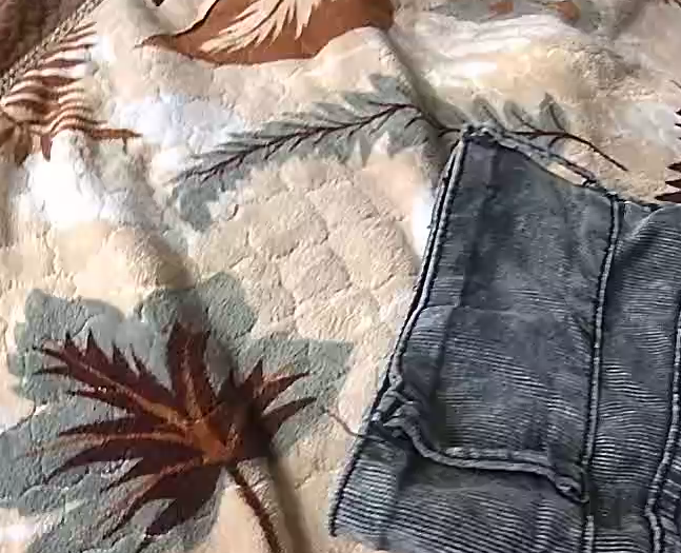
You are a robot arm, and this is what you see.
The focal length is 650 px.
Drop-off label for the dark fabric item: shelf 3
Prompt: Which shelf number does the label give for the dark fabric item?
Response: Shelf 3

Prompt: Quick one: depth of the blanket located at (121,239), in millimetres?
Response: about 256 millimeters

Prompt: depth from camera for the point at (481,37)
Measure in millimetres.
Response: about 376 millimeters

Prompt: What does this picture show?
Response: A dark grey-blue piece of fabric with raised seams lies on a soft cream cover printed with leaves.

Prompt: Pick the farther one: the point at (340,82) or the point at (247,467).
Response: the point at (340,82)

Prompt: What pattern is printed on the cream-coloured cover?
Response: Leaves and fern-like fronds

Prompt: I'd like to know the distance between the blanket located at (121,239) and the point at (82,67). Measure in millimetres.
Response: about 171 millimeters

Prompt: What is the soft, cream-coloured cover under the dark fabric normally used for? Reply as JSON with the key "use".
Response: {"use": "covering a bed or keeping someone warm"}

